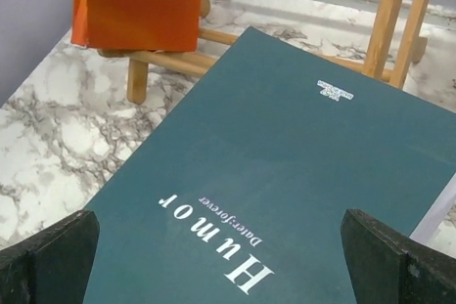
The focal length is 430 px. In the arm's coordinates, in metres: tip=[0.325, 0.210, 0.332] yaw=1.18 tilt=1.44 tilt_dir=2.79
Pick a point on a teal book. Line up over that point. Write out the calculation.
Teal book: at (292, 142)
Where the gripper would land: (265, 283)
Error right in the image ≈ 0.020 m
Error up in the image ≈ 0.082 m
Image right, in the arm's axes = (cos(yaw), sin(yaw)) = (cos(1.18), sin(1.18)) = (0.381, 0.925)
Image up, in the arm's axes = (-sin(yaw), cos(yaw)) = (-0.925, 0.381)
Move = error right · image right + error up · image up = 0.020 · (0.381, 0.925) + 0.082 · (-0.925, 0.381) = (-0.068, 0.050) m
Target = tip + move = (0.325, 0.210) + (-0.068, 0.050) = (0.257, 0.260) m
Distance to move = √((-0.068)² + 0.050²) = 0.084 m
Lined up before the move (within 0.02 m)? 0.084 ≥ 0.02, so no
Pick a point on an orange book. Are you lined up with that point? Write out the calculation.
Orange book: at (136, 13)
Where the gripper would land: (265, 283)
Error right in the image ≈ -0.166 m
Error up in the image ≈ 0.376 m
Image right, in the arm's axes = (cos(yaw), sin(yaw)) = (cos(1.18), sin(1.18)) = (0.381, 0.925)
Image up, in the arm's axes = (-sin(yaw), cos(yaw)) = (-0.925, 0.381)
Move = error right · image right + error up · image up = -0.166 · (0.381, 0.925) + 0.376 · (-0.925, 0.381) = (-0.411, -0.010) m
Target = tip + move = (0.325, 0.210) + (-0.411, -0.010) = (-0.086, 0.200) m
Distance to move = √((-0.411)² + (-0.010)²) = 0.411 m
Lined up (within 0.02 m)? 0.411 ≥ 0.02, so no
